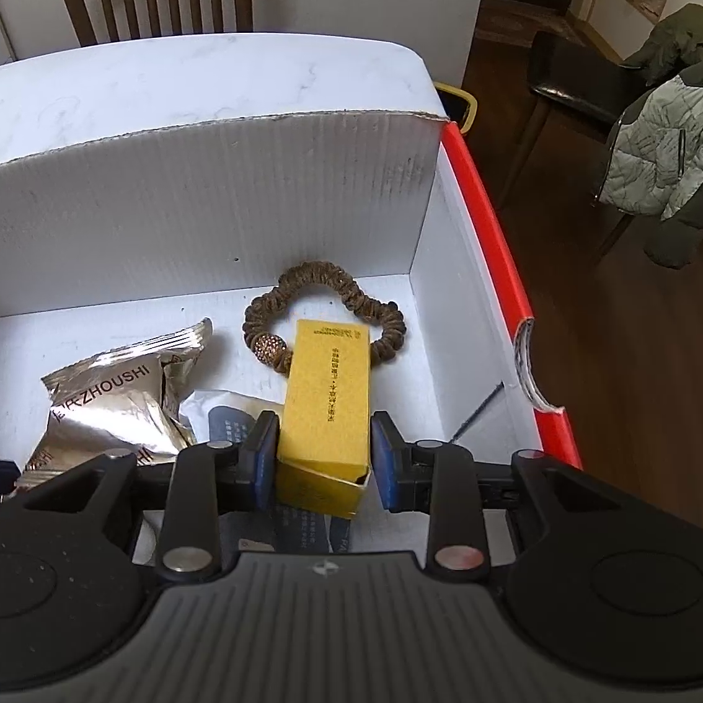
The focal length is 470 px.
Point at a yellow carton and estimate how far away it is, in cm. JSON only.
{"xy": [323, 450], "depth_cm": 12.8}
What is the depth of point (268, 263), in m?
0.237
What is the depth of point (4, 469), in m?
0.160
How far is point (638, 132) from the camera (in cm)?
81.5
